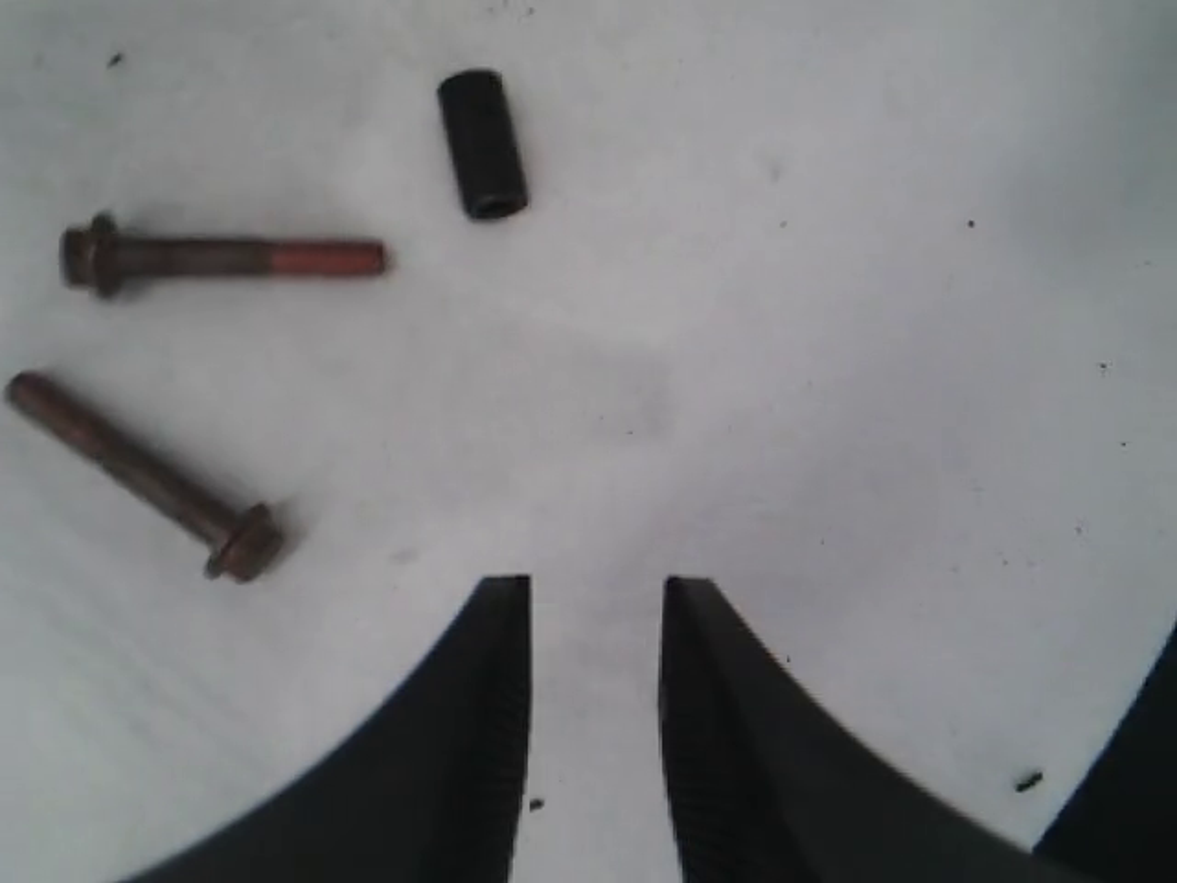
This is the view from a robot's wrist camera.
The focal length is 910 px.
At its longest, the black sleeve measures roughly 4 cm.
The span of the black sleeve from edge to edge is 2 cm.
